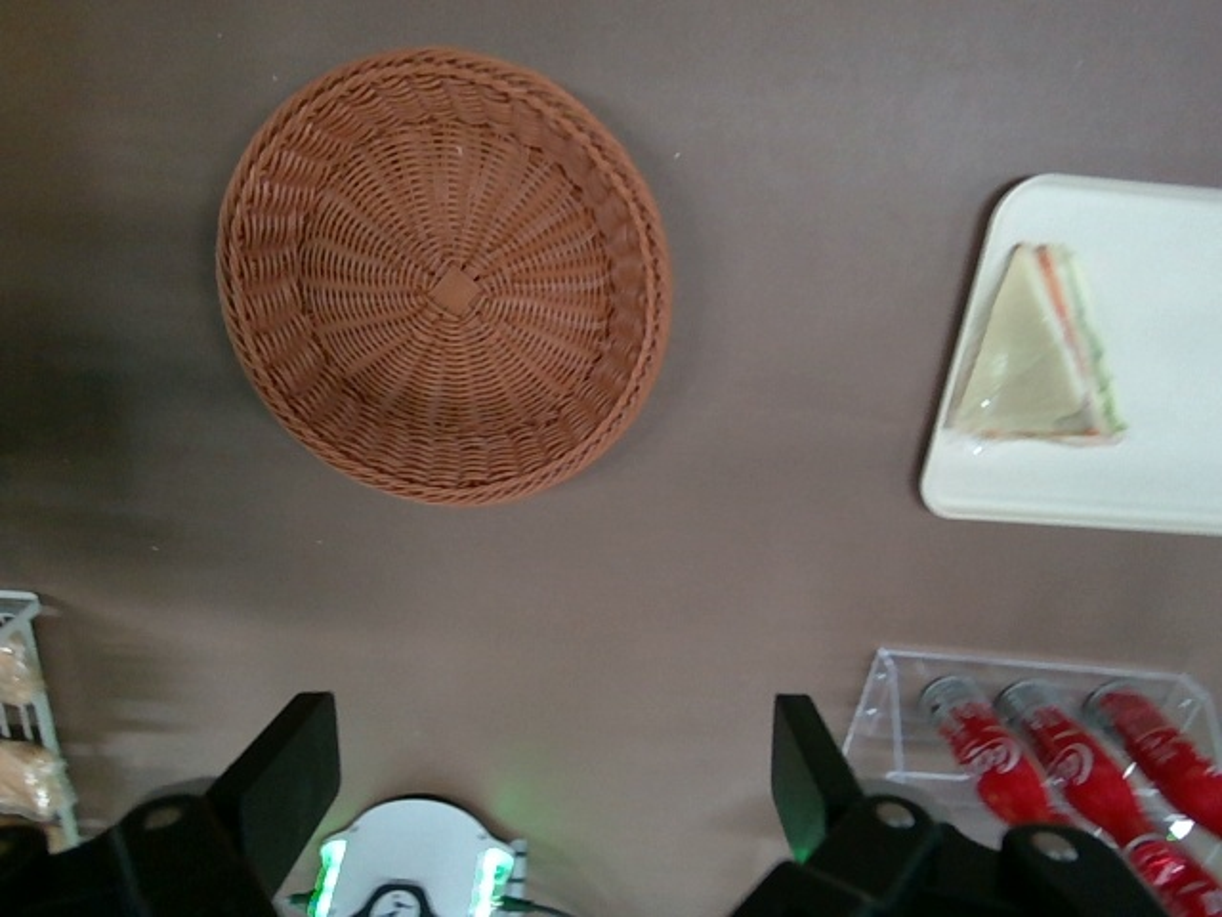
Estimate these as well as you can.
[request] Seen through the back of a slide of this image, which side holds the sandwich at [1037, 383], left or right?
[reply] left
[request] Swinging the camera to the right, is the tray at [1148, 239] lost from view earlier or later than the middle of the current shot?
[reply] later
